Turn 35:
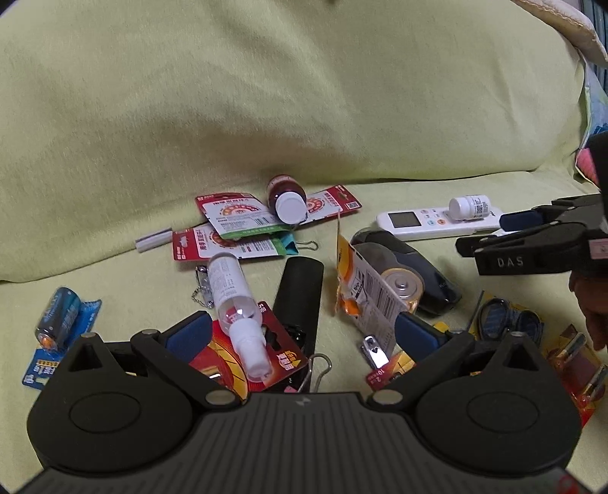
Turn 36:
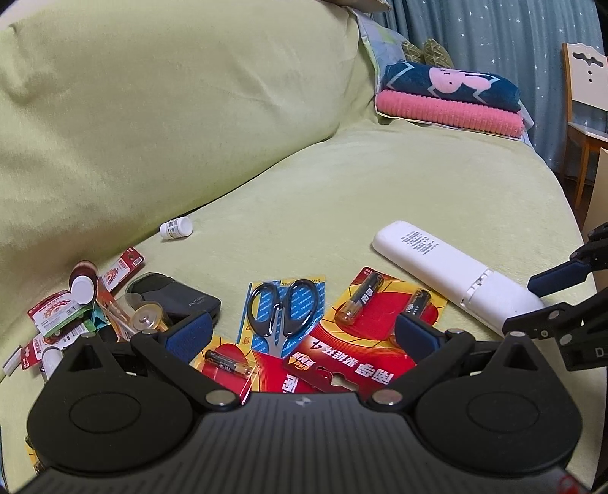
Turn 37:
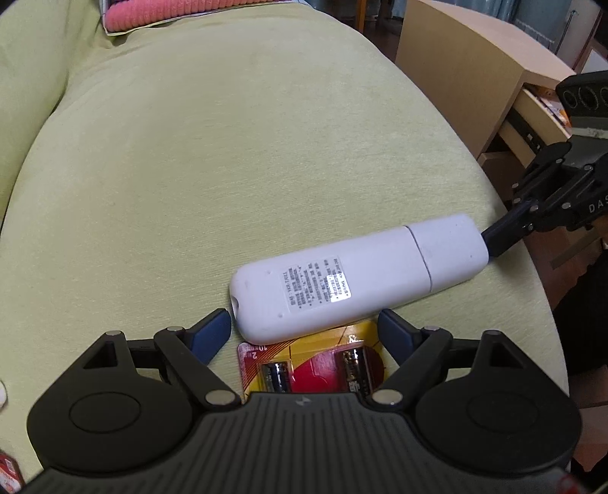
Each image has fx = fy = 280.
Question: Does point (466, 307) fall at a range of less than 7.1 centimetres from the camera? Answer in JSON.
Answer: {"estimate": false}

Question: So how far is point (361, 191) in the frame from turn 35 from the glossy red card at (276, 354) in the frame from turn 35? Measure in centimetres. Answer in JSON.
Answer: {"estimate_cm": 28.3}

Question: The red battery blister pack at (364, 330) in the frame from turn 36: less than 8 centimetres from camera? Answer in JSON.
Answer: {"estimate": false}

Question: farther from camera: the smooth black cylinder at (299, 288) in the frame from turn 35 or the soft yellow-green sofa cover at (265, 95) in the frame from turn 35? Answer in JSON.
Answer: {"estimate": "soft yellow-green sofa cover"}

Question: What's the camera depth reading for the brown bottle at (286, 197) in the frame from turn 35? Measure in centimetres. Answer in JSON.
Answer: {"estimate_cm": 29.3}

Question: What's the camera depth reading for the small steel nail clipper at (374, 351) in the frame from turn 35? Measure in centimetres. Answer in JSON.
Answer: {"estimate_cm": 20.2}

